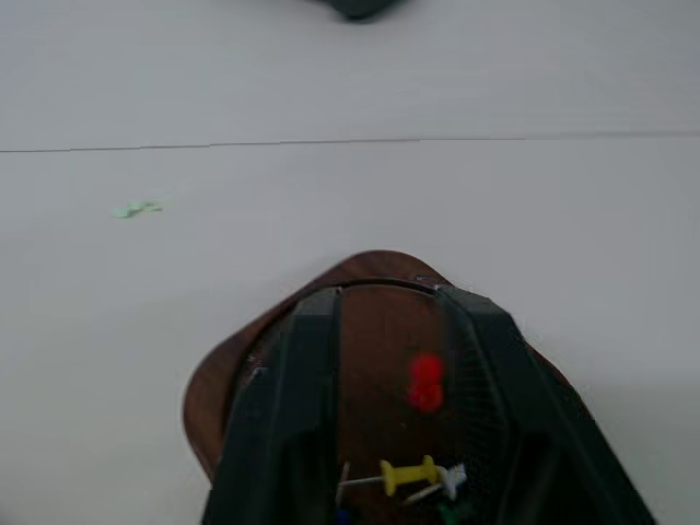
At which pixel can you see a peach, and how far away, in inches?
Not in this picture
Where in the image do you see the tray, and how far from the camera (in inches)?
x=225, y=376, 4.9 inches
